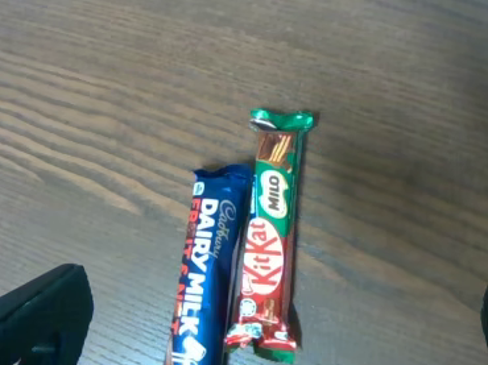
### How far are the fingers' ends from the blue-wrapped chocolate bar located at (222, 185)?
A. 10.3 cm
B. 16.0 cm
B

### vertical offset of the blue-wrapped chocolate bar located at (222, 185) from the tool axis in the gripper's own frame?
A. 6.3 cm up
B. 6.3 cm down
B

